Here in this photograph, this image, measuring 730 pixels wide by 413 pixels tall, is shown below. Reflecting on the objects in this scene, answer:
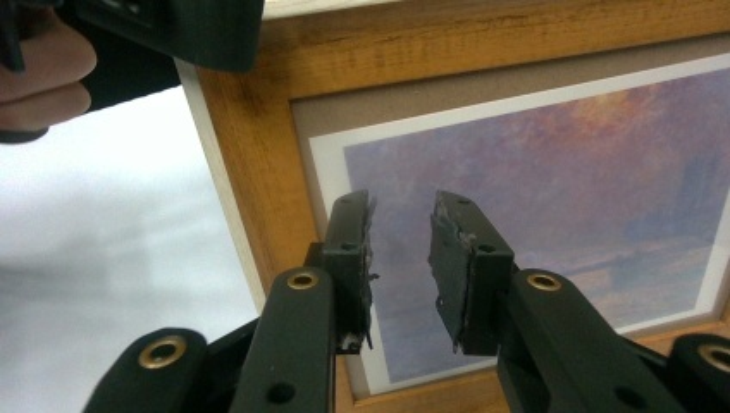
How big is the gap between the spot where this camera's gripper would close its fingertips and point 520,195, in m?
0.05

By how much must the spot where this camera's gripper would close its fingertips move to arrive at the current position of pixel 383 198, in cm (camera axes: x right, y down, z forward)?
(-0.3, -0.9, 1.0)

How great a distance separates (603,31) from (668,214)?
0.09 meters

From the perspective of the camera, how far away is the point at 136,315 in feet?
0.83

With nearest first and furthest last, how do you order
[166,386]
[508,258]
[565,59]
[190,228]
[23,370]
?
1. [166,386]
2. [508,258]
3. [565,59]
4. [23,370]
5. [190,228]

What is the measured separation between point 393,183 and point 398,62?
0.04 m

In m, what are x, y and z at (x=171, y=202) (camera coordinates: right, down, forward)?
(-0.168, -0.003, 0.326)

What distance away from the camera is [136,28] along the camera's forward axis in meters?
0.08

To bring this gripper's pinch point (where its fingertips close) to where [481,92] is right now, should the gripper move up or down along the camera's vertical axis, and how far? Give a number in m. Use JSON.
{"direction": "up", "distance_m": 0.039}

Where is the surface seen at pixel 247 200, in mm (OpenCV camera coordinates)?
(-33, -2, 106)

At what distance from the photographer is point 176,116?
420mm

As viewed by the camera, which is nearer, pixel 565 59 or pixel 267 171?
pixel 267 171

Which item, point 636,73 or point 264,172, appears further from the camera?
point 636,73

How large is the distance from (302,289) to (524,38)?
104 millimetres

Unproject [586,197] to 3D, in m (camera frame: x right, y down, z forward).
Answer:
(0.084, -0.003, 0.141)

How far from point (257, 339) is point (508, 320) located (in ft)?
0.16

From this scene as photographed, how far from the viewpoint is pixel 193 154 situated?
370 mm

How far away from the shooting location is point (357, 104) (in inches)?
3.89

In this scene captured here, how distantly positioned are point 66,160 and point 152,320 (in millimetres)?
239

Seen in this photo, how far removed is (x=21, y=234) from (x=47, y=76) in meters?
0.25

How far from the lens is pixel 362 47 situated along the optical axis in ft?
0.36

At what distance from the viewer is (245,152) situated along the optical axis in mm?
97

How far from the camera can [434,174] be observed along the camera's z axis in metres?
0.12

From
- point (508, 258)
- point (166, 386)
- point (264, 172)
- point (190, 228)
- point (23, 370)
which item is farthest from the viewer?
point (190, 228)

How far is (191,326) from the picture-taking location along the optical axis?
244mm

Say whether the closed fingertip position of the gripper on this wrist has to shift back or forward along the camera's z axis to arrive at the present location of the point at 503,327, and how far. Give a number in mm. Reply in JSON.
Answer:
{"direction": "back", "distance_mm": 36}

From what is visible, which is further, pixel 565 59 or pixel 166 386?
pixel 565 59
